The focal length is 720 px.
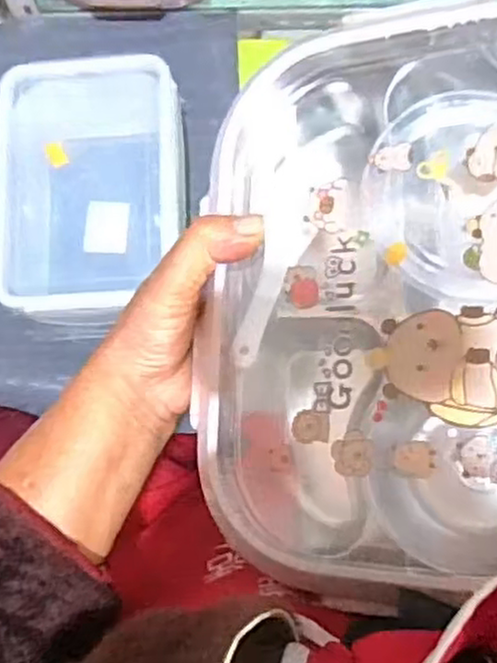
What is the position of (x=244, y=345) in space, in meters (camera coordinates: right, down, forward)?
(-0.003, 0.008, 0.358)

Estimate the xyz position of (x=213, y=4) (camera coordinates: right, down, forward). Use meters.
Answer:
(-0.035, -0.309, 0.717)

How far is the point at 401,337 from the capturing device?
0.31 meters

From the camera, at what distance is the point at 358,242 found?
325 millimetres

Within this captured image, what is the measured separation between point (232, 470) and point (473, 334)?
0.407 ft

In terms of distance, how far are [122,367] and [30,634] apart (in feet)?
0.44

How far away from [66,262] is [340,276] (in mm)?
401

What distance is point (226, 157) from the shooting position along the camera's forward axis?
360 millimetres

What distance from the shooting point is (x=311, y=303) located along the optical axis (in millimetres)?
330

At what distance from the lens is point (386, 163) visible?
0.33 m

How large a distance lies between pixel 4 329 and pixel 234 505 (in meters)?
0.39

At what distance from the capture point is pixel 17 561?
1.052ft

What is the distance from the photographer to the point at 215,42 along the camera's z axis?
0.71 metres

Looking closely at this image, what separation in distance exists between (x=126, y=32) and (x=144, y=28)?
0.059ft

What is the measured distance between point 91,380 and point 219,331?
71mm

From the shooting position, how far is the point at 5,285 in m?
0.56

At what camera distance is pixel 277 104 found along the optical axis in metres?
0.38

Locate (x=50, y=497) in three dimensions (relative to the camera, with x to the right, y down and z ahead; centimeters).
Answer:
(-9.7, 8.2, 34.4)
